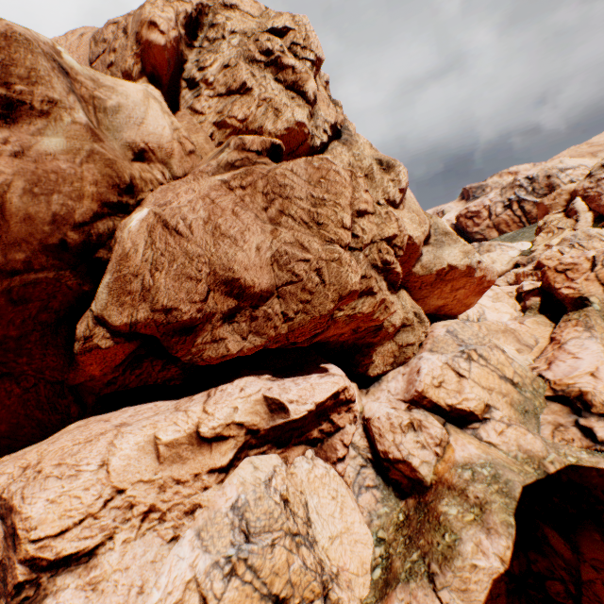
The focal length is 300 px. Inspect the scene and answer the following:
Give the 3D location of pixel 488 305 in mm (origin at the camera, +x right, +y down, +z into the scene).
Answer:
(16018, 284, 25953)

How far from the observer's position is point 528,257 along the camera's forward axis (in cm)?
3309

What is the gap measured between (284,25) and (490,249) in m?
49.3

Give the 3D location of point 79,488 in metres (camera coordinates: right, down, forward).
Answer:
(-6.41, 5.38, 8.71)

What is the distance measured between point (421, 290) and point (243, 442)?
14402 mm

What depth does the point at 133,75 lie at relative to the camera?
14445 millimetres

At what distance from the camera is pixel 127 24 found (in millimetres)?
15102

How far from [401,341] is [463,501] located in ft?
28.5

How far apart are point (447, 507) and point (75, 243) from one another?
1742 cm

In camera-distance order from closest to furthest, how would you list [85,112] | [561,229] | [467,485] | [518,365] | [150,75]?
1. [85,112]
2. [467,485]
3. [150,75]
4. [518,365]
5. [561,229]

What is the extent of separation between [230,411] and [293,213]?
8.27 metres

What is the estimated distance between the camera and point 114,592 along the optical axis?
833 cm

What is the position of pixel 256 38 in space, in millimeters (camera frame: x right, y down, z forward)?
(-2572, -14821, 16969)

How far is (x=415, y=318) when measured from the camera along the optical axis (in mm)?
18938

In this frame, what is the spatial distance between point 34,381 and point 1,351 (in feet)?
7.32

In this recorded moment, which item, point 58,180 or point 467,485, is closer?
point 58,180

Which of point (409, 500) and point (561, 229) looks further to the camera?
point (561, 229)

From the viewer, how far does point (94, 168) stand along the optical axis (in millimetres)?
10727

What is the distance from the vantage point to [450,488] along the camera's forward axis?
13102 millimetres

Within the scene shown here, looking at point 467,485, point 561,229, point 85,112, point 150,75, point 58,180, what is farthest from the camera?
point 561,229

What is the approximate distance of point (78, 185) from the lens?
10.1m

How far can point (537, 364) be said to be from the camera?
787 inches

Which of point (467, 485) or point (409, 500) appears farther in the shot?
point (409, 500)
